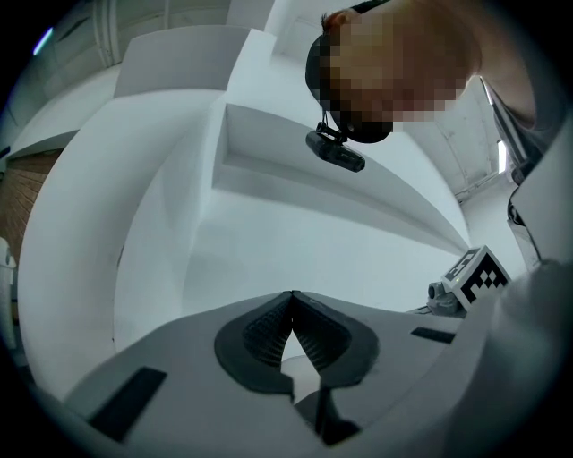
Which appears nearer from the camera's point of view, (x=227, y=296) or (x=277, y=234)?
(x=227, y=296)

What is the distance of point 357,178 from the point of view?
472 mm

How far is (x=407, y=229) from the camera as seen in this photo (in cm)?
60.0

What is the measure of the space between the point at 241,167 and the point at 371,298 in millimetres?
591

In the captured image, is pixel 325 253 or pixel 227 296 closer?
pixel 227 296

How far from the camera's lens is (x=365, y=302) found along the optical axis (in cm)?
37.0

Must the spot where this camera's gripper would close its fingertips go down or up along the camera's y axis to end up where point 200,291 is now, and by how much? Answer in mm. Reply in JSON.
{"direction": "down", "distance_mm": 85}

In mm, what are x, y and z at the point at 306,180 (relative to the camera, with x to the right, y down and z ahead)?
(61, -157, 436)

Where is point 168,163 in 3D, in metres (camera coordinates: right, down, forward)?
(-0.161, -0.086, 0.136)

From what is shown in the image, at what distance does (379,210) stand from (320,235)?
35.7 cm

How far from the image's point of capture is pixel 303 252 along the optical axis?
35.3cm

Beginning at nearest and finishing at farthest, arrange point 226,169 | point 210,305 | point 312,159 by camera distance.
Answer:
point 210,305
point 226,169
point 312,159

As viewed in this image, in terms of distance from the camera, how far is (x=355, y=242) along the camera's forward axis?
0.428m

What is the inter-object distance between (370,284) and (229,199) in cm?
50.8

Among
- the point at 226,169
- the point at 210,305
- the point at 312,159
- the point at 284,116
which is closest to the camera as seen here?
the point at 210,305

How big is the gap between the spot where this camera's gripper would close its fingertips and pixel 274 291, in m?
0.215

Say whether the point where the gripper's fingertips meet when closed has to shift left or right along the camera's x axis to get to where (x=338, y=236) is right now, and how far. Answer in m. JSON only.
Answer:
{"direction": "right", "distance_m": 0.151}

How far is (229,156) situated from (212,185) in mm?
120

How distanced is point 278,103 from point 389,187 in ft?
1.729

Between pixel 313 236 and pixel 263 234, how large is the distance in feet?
0.466

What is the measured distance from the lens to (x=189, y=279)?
0.241 m

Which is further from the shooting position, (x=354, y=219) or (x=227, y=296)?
(x=354, y=219)

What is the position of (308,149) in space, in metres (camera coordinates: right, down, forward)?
(0.062, -0.238, 0.380)

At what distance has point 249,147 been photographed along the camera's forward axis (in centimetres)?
37.6

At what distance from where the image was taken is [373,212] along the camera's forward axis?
51.6 cm

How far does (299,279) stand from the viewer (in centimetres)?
32.7

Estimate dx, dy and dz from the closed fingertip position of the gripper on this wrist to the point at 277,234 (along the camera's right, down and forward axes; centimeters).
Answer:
(-3.7, -3.3, 23.4)
